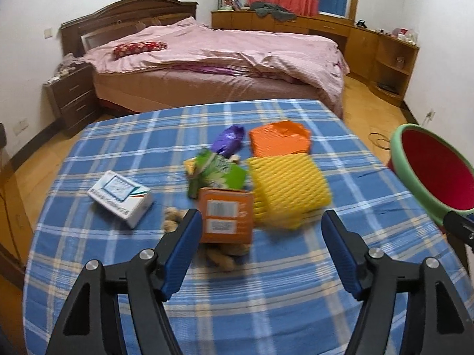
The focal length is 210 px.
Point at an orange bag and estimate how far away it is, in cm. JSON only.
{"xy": [280, 137], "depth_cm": 31.1}
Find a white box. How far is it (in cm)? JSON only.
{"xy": [120, 197], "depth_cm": 19.6}
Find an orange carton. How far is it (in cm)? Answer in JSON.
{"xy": [227, 216], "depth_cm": 15.4}
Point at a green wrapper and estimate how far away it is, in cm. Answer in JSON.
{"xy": [222, 172], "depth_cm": 23.2}
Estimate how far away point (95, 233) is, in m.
0.17
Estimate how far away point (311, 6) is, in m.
2.62
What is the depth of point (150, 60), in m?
1.04
